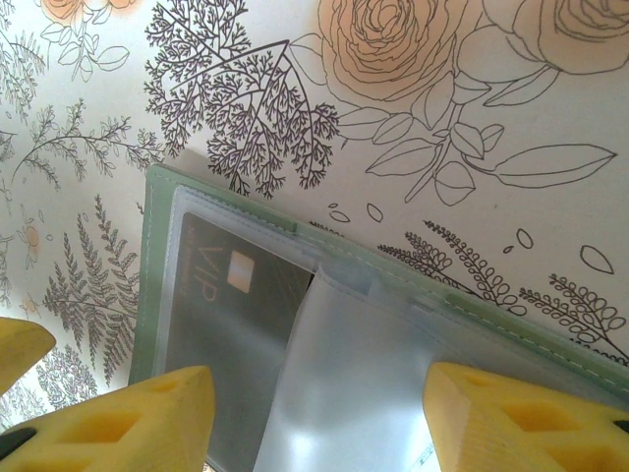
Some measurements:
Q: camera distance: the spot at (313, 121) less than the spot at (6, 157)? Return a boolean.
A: True
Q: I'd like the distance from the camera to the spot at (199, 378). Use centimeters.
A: 8.4
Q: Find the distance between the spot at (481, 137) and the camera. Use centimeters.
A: 8.3
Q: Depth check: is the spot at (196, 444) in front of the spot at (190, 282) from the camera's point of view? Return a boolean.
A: True
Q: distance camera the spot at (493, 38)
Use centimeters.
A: 7.8
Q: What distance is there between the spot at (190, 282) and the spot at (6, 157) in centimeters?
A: 15.9
